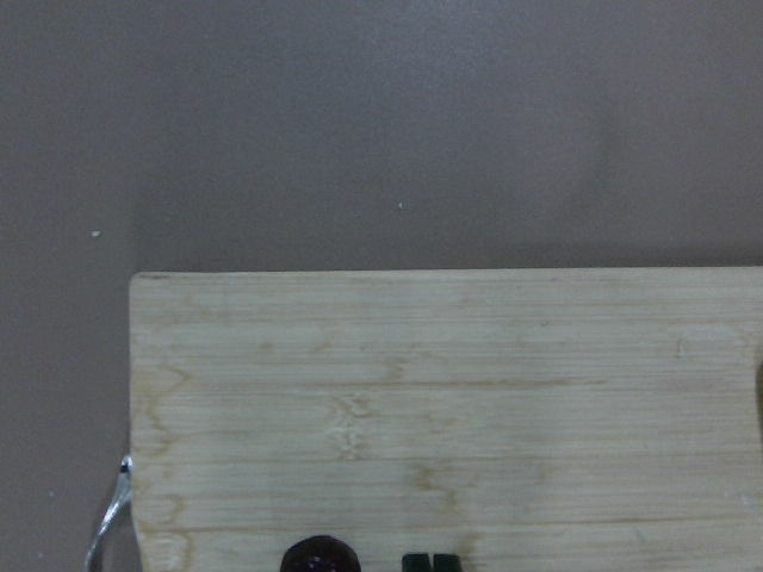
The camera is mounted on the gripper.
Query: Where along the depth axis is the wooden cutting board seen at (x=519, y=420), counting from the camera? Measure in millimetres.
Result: Approx. 190 millimeters.
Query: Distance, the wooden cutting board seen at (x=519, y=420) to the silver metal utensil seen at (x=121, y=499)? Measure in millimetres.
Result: Approx. 143 millimeters.
